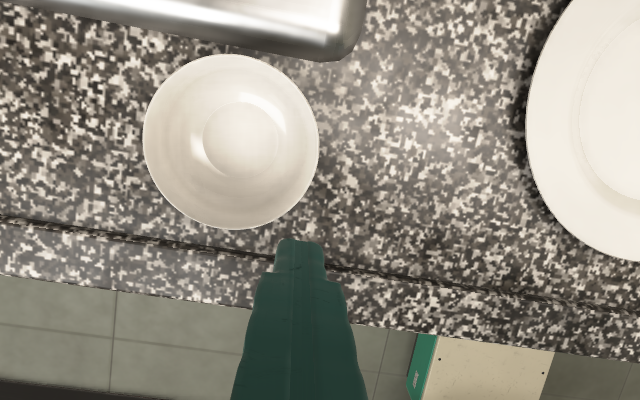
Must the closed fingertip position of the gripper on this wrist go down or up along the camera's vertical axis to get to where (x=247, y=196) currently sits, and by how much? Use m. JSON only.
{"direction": "up", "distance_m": 0.034}

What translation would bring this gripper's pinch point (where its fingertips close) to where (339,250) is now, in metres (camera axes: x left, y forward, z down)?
(-0.028, 0.153, 0.012)

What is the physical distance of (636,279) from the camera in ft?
1.242

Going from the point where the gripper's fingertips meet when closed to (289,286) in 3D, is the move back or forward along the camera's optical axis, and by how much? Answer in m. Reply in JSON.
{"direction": "back", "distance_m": 0.058}

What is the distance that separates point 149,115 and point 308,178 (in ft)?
0.378

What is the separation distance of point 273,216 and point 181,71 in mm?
115

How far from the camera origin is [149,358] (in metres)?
1.388

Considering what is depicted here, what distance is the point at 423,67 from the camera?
1.074 ft

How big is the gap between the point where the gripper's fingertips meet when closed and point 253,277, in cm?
15.5

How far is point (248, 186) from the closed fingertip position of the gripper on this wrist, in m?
0.140

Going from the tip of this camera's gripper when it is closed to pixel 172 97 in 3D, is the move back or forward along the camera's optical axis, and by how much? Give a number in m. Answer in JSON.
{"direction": "forward", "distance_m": 0.086}

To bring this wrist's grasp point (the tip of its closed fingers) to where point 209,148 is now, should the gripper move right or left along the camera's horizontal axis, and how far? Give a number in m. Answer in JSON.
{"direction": "left", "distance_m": 0.076}

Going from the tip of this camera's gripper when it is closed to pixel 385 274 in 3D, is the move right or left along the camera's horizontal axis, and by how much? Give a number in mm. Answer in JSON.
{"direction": "right", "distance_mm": 68}

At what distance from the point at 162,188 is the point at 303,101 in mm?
115

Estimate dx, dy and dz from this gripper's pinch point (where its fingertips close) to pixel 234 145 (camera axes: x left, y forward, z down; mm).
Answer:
(56, 121, -74)

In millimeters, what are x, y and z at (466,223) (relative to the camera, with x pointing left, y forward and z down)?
(-126, 358, 20)

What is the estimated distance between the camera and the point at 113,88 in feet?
1.049

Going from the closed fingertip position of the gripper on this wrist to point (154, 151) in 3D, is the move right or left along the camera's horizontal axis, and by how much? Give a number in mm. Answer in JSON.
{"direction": "left", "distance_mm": 105}

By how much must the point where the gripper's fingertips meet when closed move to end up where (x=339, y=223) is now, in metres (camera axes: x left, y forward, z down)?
(-0.028, 0.147, -0.011)

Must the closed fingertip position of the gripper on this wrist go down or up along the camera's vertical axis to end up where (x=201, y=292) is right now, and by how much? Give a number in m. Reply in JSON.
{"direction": "down", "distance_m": 0.047}
